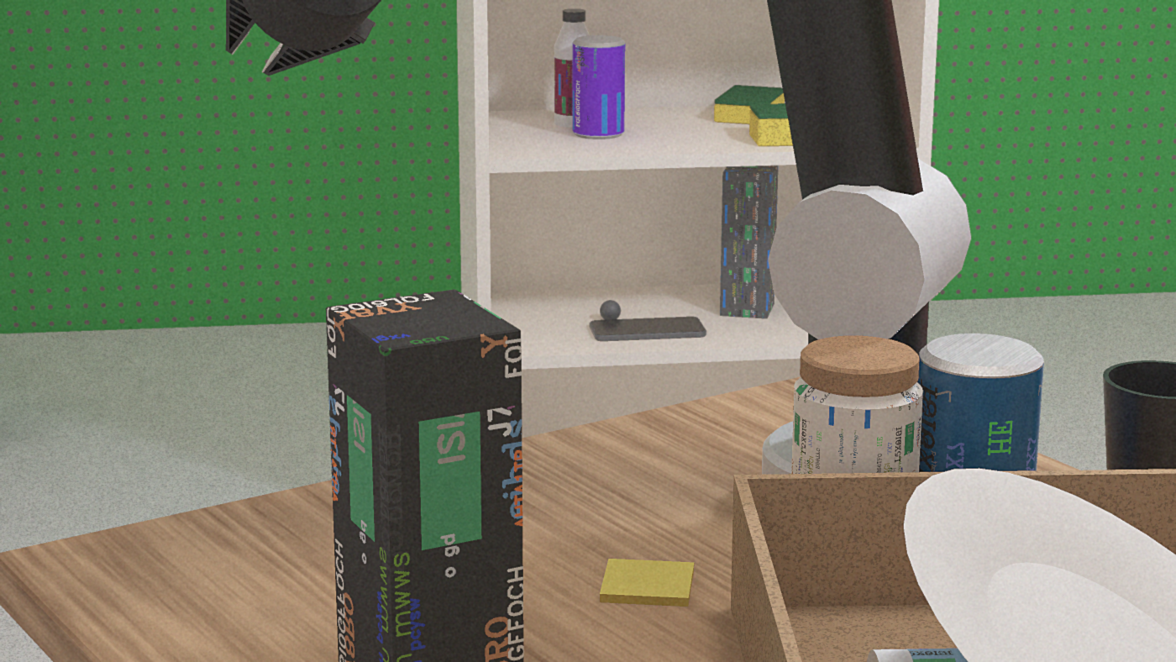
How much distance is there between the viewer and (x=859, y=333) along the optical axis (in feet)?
3.958

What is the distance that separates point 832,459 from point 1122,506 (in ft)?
0.498

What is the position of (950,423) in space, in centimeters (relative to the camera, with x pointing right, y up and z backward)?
(19.2, -4.9, -115.1)

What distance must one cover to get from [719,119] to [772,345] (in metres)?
0.311

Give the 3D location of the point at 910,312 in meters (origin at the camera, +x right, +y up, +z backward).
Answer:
(0.176, 0.010, -1.190)

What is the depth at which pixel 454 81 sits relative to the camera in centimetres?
365.2

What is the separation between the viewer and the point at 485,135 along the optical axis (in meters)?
2.618

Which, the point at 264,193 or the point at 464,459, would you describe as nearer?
the point at 464,459

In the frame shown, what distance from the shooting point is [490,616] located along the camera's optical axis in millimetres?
1013

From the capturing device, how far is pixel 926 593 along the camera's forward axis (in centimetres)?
88.6

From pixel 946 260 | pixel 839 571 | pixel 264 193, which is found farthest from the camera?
pixel 264 193

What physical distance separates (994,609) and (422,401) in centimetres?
26.5

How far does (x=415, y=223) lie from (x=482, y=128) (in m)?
1.116

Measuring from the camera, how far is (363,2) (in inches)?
49.13

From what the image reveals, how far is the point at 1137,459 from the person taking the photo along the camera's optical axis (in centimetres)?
120.1

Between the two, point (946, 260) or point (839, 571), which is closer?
point (839, 571)

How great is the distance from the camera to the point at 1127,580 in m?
1.009

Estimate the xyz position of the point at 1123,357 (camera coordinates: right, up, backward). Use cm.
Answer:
(87.9, -4.3, -357.2)

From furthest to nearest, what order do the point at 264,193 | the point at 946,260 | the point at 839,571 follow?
the point at 264,193, the point at 946,260, the point at 839,571

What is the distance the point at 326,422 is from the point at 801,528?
7.224ft

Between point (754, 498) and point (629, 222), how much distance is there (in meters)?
1.874

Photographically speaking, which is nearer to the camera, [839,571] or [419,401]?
[419,401]

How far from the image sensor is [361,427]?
990 mm
